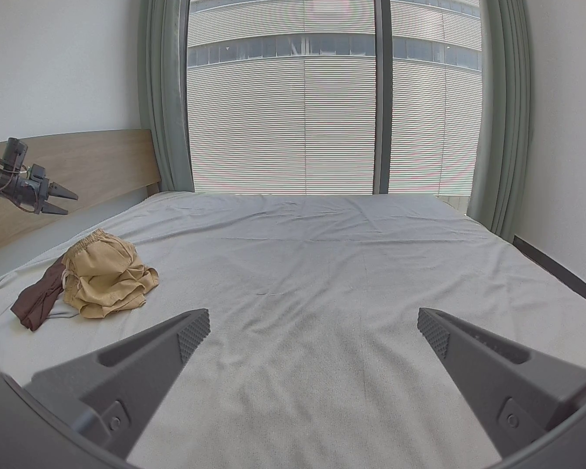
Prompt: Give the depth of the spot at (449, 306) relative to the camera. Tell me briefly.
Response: Looking through the camera, the spot at (449, 306) is about 45.4 centimeters away.

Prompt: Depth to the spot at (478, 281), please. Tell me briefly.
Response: In this image, the depth of the spot at (478, 281) is roughly 51.4 centimeters.

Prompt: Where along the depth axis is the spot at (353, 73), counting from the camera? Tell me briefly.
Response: From the viewpoint of this photo, the spot at (353, 73) is 124.1 centimeters away.

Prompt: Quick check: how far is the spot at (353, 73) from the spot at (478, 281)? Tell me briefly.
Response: As the crow flies, the spot at (353, 73) to the spot at (478, 281) is 142.4 centimeters.

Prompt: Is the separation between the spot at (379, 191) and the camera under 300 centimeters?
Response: Yes.

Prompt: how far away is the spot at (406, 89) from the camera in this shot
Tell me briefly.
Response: The spot at (406, 89) sits 115.5 centimeters from the camera.

